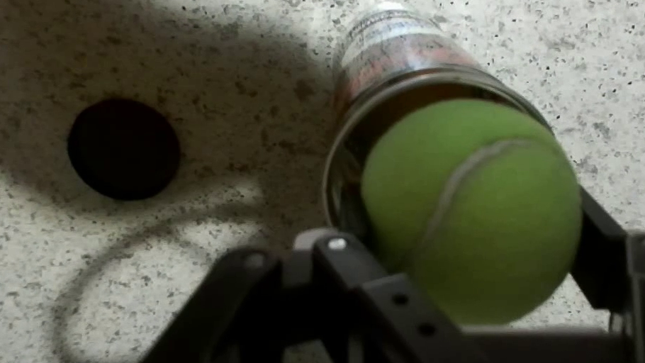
1. how far the tennis ball at <472, 202> from the flat black disc at <124, 149>
1) 0.14 meters 2) 0.32 meters
2)
2. Which is further into the scene, the tennis ball at <472, 202> or the flat black disc at <124, 149>?
1) the flat black disc 2) the tennis ball
1)
3. Length of the straight line joining the spot at pixel <601, 317> and the spot at pixel <193, 227>?
1) 0.09 meters 2) 0.18 meters 3) 0.36 meters
3)
